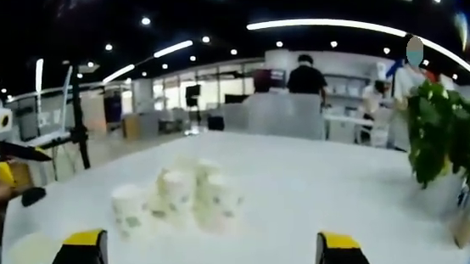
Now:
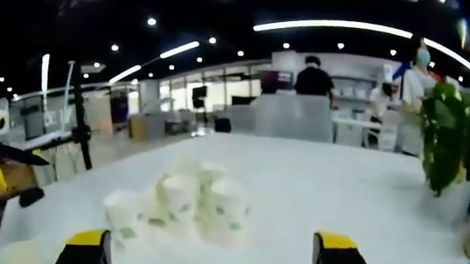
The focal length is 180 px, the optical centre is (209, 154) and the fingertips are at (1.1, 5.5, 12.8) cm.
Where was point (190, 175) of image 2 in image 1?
[187, 170]
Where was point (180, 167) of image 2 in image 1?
[177, 163]
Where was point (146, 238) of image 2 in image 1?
[149, 227]
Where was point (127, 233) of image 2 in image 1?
[133, 221]
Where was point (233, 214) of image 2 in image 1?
[228, 204]
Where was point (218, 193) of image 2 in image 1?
[215, 184]
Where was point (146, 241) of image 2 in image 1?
[149, 230]
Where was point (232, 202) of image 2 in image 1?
[228, 194]
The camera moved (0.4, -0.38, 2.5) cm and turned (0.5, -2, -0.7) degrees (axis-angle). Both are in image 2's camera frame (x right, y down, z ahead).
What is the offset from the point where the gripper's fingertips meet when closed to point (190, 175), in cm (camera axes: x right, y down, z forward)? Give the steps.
Same point in image 1: (187, 170)
Lens distortion: small
Corrected for the turn = (187, 170) rotated by (-0.5, 2, 0.7) degrees = (193, 171)
Shift in y = 171 - 175 = -4 px, too small to triangulate
Depth ≈ 28.0 cm
Right of the camera = (x - centre x) · depth / focal length = (190 - 209) · 28.0 / 180 = -3.0 cm
Down from the camera = (y - centre y) · depth / focal length = (175 - 154) · 28.0 / 180 = 3.3 cm
From the fingertips = (right, down, depth) - fingertips = (-3.0, 3.3, 28.0) - (1.1, 5.5, 12.8) = (-4.1, -2.2, 15.2) cm
Is that point where the fingertips would close? no
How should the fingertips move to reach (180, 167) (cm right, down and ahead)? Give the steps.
Same point in image 1: (177, 163)
Lens distortion: small
Corrected for the turn = (177, 163) rotated by (-0.5, 2, 0.7) degrees = (183, 164)
Shift in x = 183 - 180 = 3 px, too small to triangulate
Depth ≈ 31.9 cm
Right of the camera = (x - centre x) · depth / focal length = (180 - 209) · 31.9 / 180 = -5.1 cm
Down from the camera = (y - centre y) · depth / focal length = (167 - 154) · 31.9 / 180 = 2.3 cm
From the fingertips = (right, down, depth) - fingertips = (-5.1, 2.3, 31.9) - (1.1, 5.5, 12.8) = (-6.2, -3.2, 19.1) cm
Is that point where the fingertips would close? no
